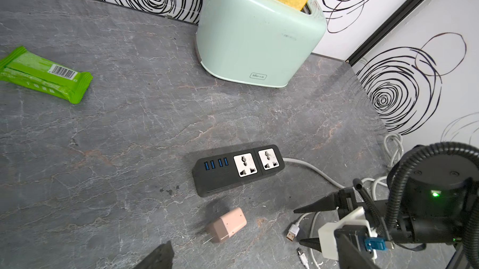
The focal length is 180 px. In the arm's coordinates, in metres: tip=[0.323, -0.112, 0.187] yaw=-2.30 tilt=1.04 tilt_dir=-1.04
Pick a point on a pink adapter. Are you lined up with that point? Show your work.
Pink adapter: at (228, 225)
Spot straight below the gripper: (190, 252)
Gap right in the picture ≈ 0.036 m
Gap up in the picture ≈ 0.029 m
Picture right, in the arm's axes = (cos(yaw), sin(yaw)) = (cos(-2.30), sin(-2.30)) = (-0.666, -0.746)
Picture up, in the arm's axes = (-sin(yaw), cos(yaw)) = (0.746, -0.666)
Move = gap right × picture right + gap up × picture up = 0.036 × (-0.666, -0.746) + 0.029 × (0.746, -0.666) = (-0.002, -0.046) m
Target = tip + move = (0.323, -0.112) + (-0.002, -0.046) = (0.321, -0.158) m
Distance to move = √((-0.002)² + (-0.046)²) = 0.046 m
Lined up (within 0.02 m)? 0.046 ≥ 0.02, so no
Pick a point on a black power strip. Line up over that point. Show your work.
Black power strip: at (237, 169)
Spot straight below the gripper: (190, 252)
Gap right in the picture ≈ 0.049 m
Gap up in the picture ≈ 0.110 m
Picture right, in the arm's axes = (cos(yaw), sin(yaw)) = (cos(-2.30), sin(-2.30)) = (-0.666, -0.746)
Picture up, in the arm's axes = (-sin(yaw), cos(yaw)) = (0.746, -0.666)
Move = gap right × picture right + gap up × picture up = 0.049 × (-0.666, -0.746) + 0.110 × (0.746, -0.666) = (0.049, -0.110) m
Target = tip + move = (0.323, -0.112) + (0.049, -0.110) = (0.372, -0.222) m
Distance to move = √(0.049² + (-0.110)²) = 0.120 m
Lined up before the move (within 0.02 m)? 0.120 ≥ 0.02, so no
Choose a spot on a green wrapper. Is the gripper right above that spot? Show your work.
Green wrapper: at (44, 73)
Spot straight below the gripper: (190, 252)
Gap right in the picture ≈ -0.216 m
Gap up in the picture ≈ 0.191 m
Picture right, in the arm's axes = (cos(yaw), sin(yaw)) = (cos(-2.30), sin(-2.30)) = (-0.666, -0.746)
Picture up, in the arm's axes = (-sin(yaw), cos(yaw)) = (0.746, -0.666)
Move = gap right × picture right + gap up × picture up = -0.216 × (-0.666, -0.746) + 0.191 × (0.746, -0.666) = (0.286, 0.034) m
Target = tip + move = (0.323, -0.112) + (0.286, 0.034) = (0.609, -0.078) m
Distance to move = √(0.286² + 0.034²) = 0.288 m
Lined up (within 0.02 m)? 0.288 ≥ 0.02, so no
